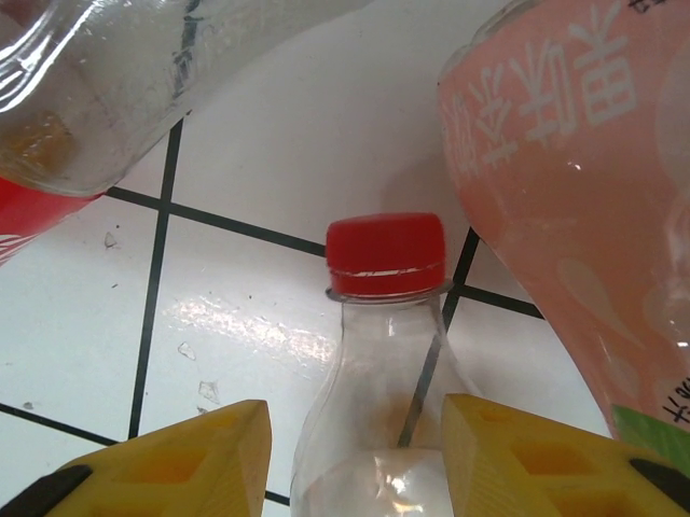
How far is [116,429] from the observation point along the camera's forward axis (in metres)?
0.17

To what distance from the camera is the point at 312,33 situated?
123mm

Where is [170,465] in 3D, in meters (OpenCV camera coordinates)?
(-0.029, 0.034, 0.071)

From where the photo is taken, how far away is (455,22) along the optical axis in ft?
0.39

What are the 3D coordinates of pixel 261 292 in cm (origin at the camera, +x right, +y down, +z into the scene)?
(-2.8, 1.0, 14.5)

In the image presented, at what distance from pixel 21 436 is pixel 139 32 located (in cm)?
16.5

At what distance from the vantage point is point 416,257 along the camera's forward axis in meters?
0.10

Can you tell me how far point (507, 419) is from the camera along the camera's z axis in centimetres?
7.6

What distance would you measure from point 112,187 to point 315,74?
0.256 feet

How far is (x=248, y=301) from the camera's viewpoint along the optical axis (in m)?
0.15

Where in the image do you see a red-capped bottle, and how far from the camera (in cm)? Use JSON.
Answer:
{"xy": [385, 253], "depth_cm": 9.8}

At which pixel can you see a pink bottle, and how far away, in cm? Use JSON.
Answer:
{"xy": [571, 215], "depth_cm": 7.3}

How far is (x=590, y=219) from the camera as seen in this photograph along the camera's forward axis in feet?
0.23

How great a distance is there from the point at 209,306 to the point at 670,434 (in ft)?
0.43

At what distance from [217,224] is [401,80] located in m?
0.07

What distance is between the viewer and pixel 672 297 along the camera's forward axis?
0.233 feet

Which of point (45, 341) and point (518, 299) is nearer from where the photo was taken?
point (518, 299)

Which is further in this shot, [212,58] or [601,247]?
[212,58]
